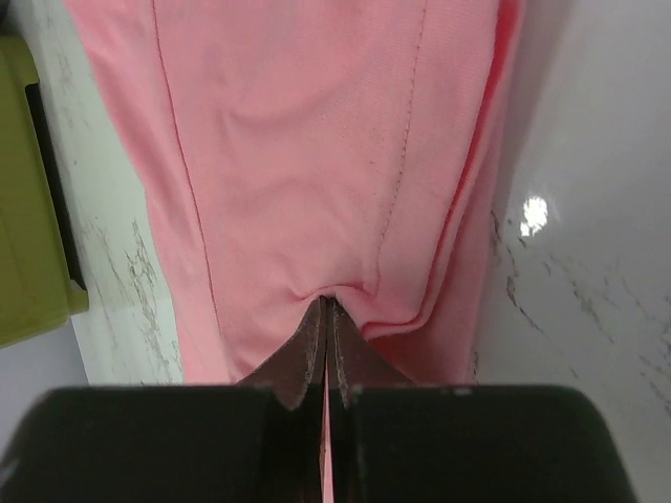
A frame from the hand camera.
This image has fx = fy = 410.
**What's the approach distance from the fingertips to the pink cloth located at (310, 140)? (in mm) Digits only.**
40

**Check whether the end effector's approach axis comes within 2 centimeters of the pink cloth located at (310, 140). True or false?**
False.

